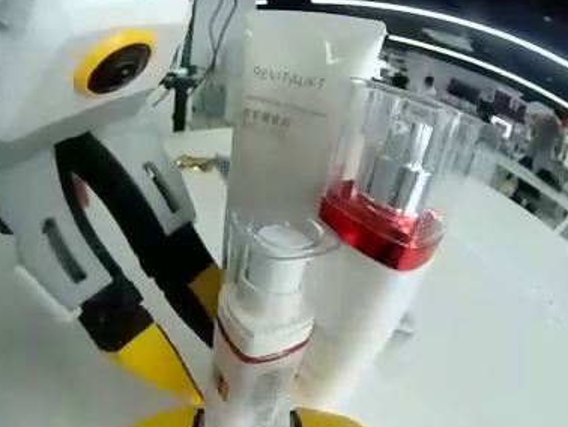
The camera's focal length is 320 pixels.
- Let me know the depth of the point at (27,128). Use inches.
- 2.9 inches.
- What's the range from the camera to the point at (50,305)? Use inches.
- 3.4 inches.
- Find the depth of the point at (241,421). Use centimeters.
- 11.7 centimeters.
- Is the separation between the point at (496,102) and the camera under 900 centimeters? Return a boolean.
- True
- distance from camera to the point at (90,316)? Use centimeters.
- 9.5 centimeters.
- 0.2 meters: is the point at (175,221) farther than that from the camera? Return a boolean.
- False
